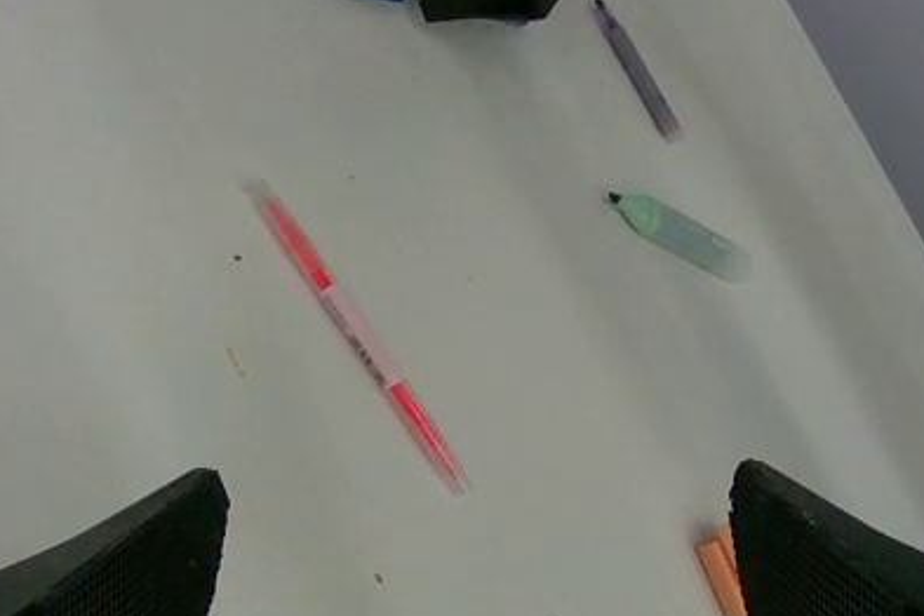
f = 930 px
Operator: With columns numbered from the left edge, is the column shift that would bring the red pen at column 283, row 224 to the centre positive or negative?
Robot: Positive
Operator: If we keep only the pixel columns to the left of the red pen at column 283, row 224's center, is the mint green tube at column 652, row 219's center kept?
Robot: No
